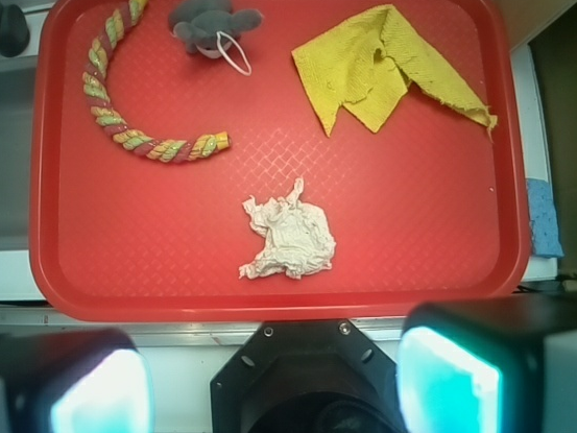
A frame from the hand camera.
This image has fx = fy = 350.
Q: Tell me how far into the scene the gray animal @ (212,23) sits, measured from the camera.
A: As far as I can tell, the gray animal @ (212,23) is 26.2 cm from the camera.
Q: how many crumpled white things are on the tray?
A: one
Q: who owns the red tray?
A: can't tell from the photo
Q: how far away is point (39,71) from the camera in this shot
A: The range from the camera to point (39,71) is 28.2 cm.
Q: is the camera less than 70 cm away from point (523,273)
(yes/no)
A: Yes.
Q: Estimate how far from the lens point (83,319) is.
A: Looking through the camera, point (83,319) is about 26.3 cm away.
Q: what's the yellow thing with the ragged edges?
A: a piece of cloth
